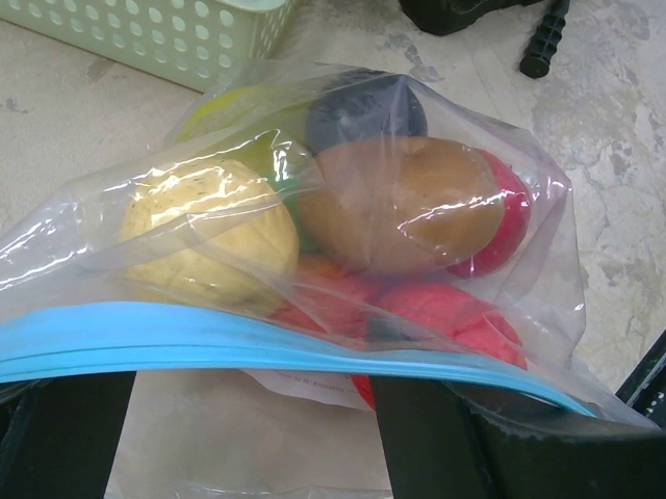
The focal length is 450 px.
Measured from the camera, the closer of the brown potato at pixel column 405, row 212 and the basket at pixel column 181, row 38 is the brown potato.
